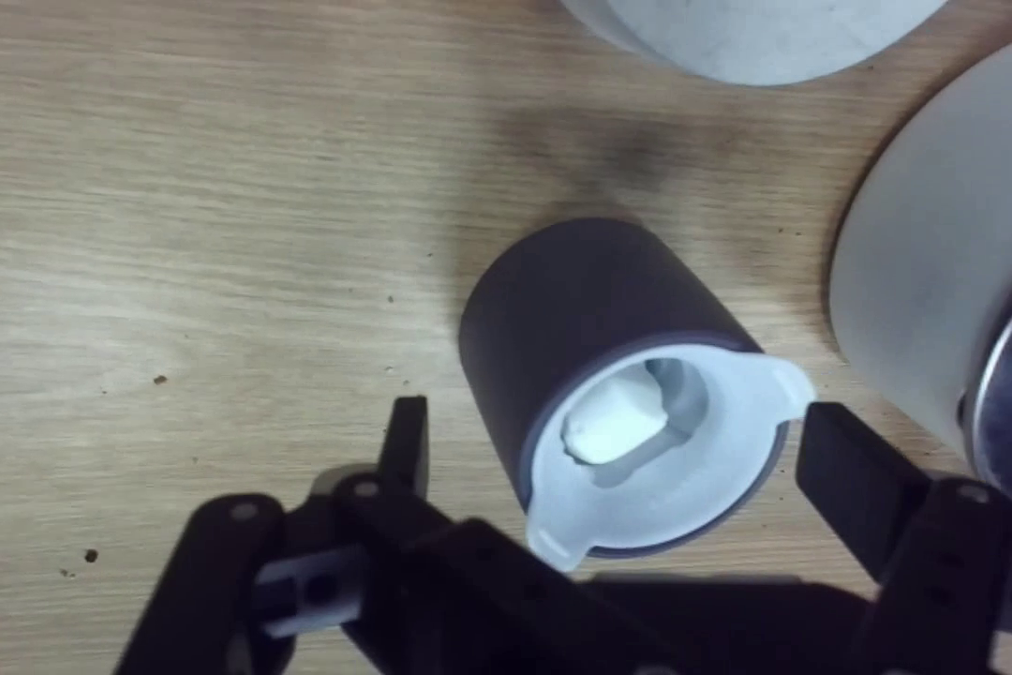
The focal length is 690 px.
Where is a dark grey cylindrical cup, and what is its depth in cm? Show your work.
Location: (588, 296)
Edges: (477, 405), (684, 266)
Size in pixels = √((684 - 477)² + (405 - 266)²) = 249 px
Real size ≈ 7.9 cm
Distance = focal length · real size / size in pixels = 690 · 7.9 / 249 = 21.9 cm
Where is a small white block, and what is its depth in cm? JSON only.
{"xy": [617, 413], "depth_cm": 20.5}
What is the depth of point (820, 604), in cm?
9.2
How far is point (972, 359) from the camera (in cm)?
20.8
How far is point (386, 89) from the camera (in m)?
0.216
